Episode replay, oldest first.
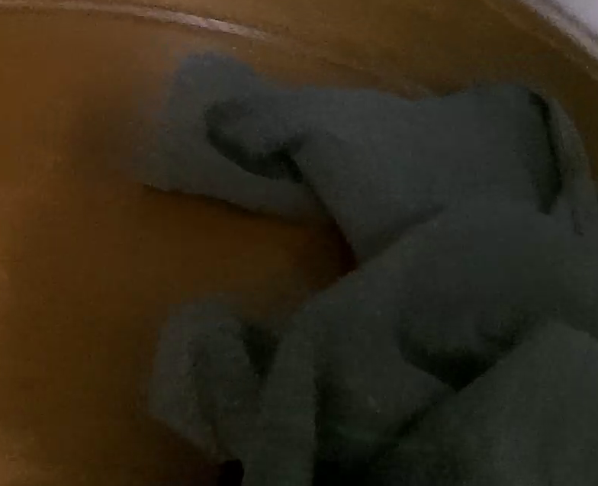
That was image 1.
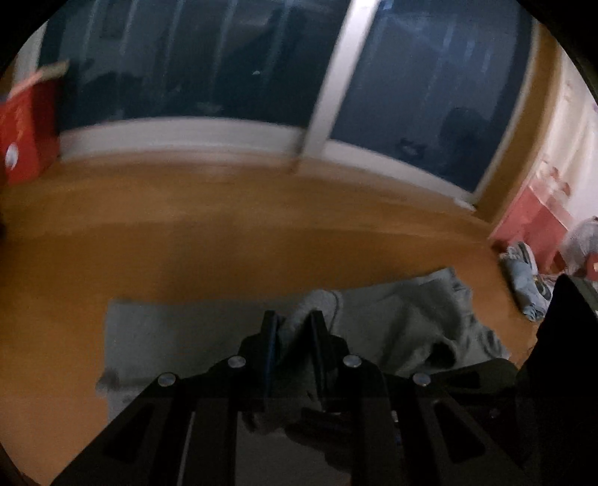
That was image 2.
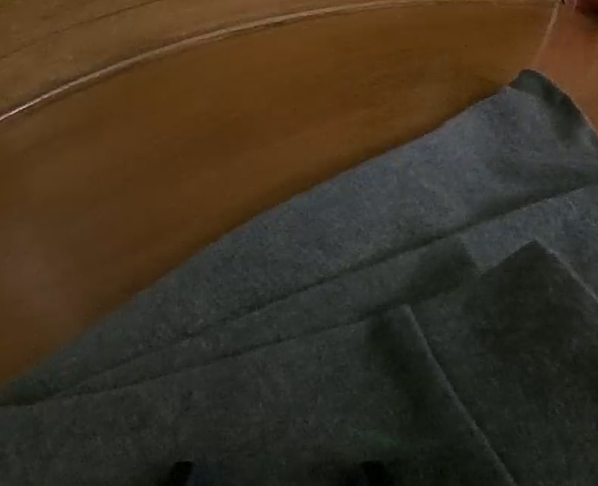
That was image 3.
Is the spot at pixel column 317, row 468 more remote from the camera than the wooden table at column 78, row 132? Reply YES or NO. NO
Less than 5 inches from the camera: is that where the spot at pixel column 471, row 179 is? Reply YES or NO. NO
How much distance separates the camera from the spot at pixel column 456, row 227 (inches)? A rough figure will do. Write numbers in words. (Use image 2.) twenty-one inches
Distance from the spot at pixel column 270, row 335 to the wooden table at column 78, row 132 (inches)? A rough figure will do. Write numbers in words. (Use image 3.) six inches
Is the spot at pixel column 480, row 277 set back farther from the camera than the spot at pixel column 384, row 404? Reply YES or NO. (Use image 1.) YES
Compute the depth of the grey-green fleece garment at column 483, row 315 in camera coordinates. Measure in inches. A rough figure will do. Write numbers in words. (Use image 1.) six inches
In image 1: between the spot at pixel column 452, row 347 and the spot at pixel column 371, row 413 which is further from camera the spot at pixel column 452, row 347
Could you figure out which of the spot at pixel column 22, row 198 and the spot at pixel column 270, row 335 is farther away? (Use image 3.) the spot at pixel column 22, row 198
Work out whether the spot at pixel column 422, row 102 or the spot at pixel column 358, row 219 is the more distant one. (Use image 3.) the spot at pixel column 422, row 102
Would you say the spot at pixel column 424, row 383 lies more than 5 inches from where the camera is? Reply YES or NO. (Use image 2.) NO
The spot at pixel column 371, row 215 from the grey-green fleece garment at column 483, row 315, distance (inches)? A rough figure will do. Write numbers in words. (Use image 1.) two inches
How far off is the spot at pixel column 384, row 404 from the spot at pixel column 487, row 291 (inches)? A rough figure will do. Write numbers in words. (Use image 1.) two inches
